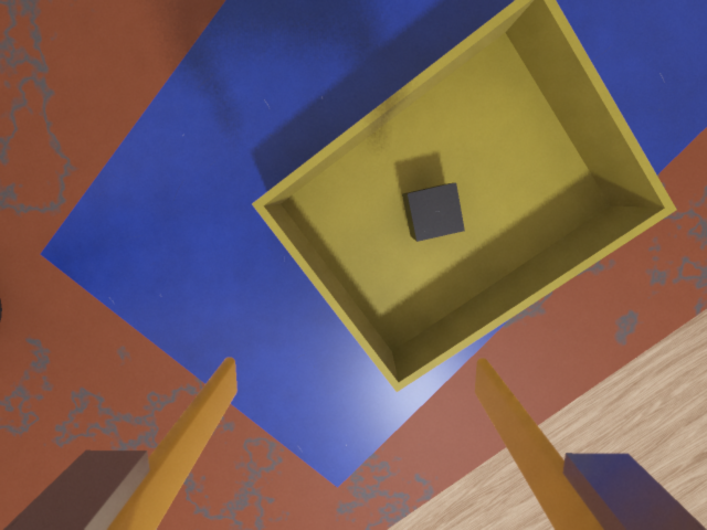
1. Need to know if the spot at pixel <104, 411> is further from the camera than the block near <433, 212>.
Yes.
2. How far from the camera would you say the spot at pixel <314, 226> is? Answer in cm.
Estimated at 30.8 cm.
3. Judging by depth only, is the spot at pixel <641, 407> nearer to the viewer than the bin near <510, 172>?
No.
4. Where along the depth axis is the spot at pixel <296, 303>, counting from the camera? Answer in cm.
Looks like 32.3 cm.
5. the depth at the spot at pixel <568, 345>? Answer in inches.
12.8 in from the camera.
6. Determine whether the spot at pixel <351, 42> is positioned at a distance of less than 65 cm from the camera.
Yes.
